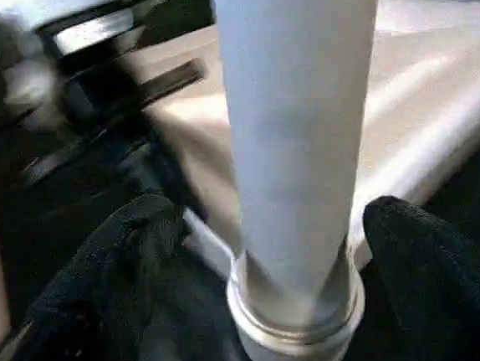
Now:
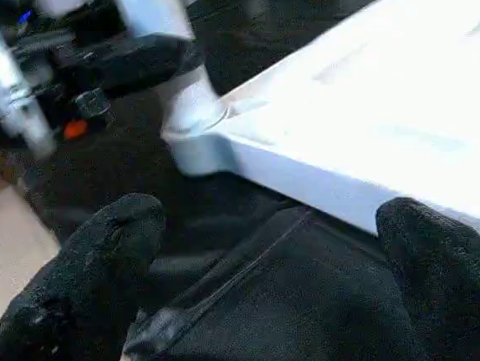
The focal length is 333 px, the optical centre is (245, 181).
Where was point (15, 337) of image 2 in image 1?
on the gripper
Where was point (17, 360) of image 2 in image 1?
on the gripper
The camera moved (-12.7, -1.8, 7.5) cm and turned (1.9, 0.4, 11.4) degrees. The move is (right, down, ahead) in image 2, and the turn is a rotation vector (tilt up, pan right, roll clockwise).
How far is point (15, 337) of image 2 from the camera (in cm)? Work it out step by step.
In image 1: it moves with the camera, so can't triangulate
Estimated depth ≈ 5.5 cm
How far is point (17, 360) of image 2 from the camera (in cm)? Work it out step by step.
In image 1: it moves with the camera, so can't triangulate
Estimated depth ≈ 5.4 cm
